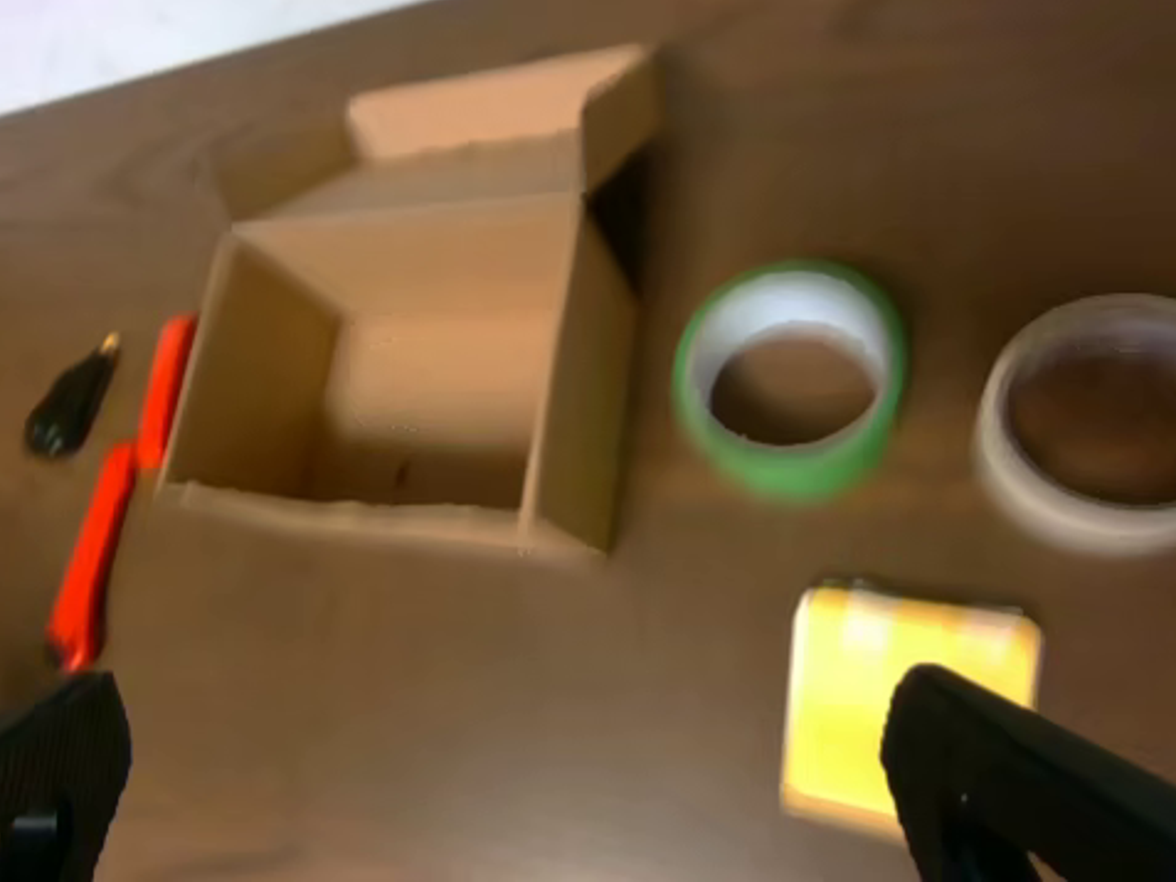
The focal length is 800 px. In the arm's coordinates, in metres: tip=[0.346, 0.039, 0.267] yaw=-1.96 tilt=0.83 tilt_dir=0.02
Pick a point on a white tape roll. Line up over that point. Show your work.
White tape roll: pixel (1130, 323)
Spot straight below the gripper: (762, 707)
Gap right in the image ≈ 0.156 m
Gap up in the image ≈ 0.148 m
Image right, in the arm's axes = (cos(yaw), sin(yaw)) = (cos(-1.96), sin(-1.96)) = (-0.379, -0.925)
Image up, in the arm's axes = (-sin(yaw), cos(yaw)) = (0.925, -0.379)
Move = gap right × image right + gap up × image up = 0.156 × (-0.379, -0.925) + 0.148 × (0.925, -0.379) = (0.078, -0.200) m
Goal = tip + move = (0.346, 0.039) + (0.078, -0.200) = (0.424, -0.161) m
Distance to move = √(0.078² + (-0.200)²) = 0.215 m
Lined up already (within 0.02 m)? 0.215 ≥ 0.02, so no
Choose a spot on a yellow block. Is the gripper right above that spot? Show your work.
Yellow block: pixel (866, 634)
Spot straight below the gripper: (762, 707)
Gap right in the image ≈ 0.044 m
Gap up in the image ≈ 0.028 m
Image right, in the arm's axes = (cos(yaw), sin(yaw)) = (cos(-1.96), sin(-1.96)) = (-0.379, -0.925)
Image up, in the arm's axes = (-sin(yaw), cos(yaw)) = (0.925, -0.379)
Move = gap right × image right + gap up × image up = 0.044 × (-0.379, -0.925) + 0.028 × (0.925, -0.379) = (0.009, -0.051) m
Goal = tip + move = (0.346, 0.039) + (0.009, -0.051) = (0.355, -0.012) m
Distance to move = √(0.009² + (-0.051)²) = 0.052 m
Lined up (within 0.02 m)? 0.052 ≥ 0.02, so no
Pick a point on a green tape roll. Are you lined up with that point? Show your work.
Green tape roll: pixel (800, 299)
Spot straight below the gripper: (762, 707)
Gap right in the image ≈ 0.034 m
Gap up in the image ≈ 0.168 m
Image right, in the arm's axes = (cos(yaw), sin(yaw)) = (cos(-1.96), sin(-1.96)) = (-0.379, -0.925)
Image up, in the arm's axes = (-sin(yaw), cos(yaw)) = (0.925, -0.379)
Move = gap right × image right + gap up × image up = 0.034 × (-0.379, -0.925) + 0.168 × (0.925, -0.379) = (0.143, -0.095) m
Goal = tip + move = (0.346, 0.039) + (0.143, -0.095) = (0.489, -0.056) m
Distance to move = √(0.143² + (-0.095)²) = 0.172 m
Lined up (within 0.02 m)? 0.172 ≥ 0.02, so no
